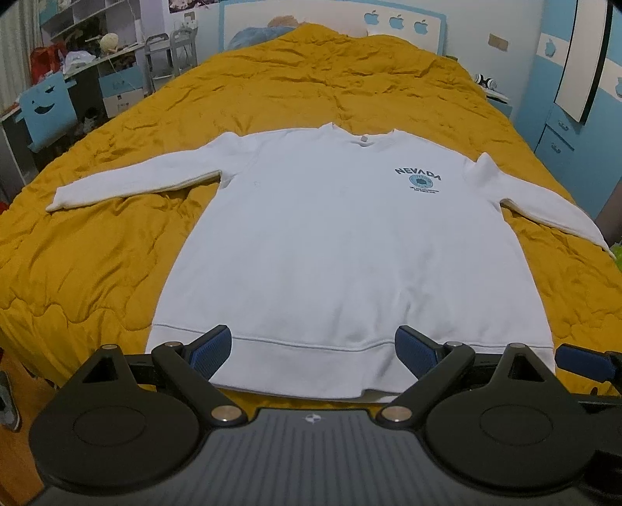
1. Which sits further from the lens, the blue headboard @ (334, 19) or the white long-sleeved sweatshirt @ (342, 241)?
blue headboard
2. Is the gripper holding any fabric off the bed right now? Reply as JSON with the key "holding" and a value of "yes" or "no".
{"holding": "no"}
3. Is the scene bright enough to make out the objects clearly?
Yes, the room is well lit and the objects are easy to make out.
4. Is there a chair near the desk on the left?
Yes, there is.
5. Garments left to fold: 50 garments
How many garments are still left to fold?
There are 50 garments left to fold.
